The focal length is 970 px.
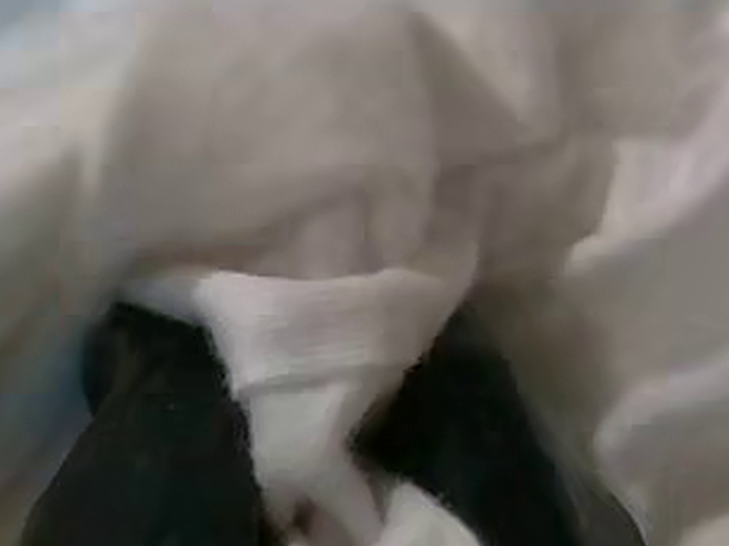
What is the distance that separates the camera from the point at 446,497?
6.3 cm

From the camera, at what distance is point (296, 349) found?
0.06 m

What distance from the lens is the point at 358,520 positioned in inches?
2.43

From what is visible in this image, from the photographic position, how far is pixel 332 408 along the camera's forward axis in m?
0.06

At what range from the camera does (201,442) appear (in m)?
0.06

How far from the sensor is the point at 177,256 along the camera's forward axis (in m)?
0.07
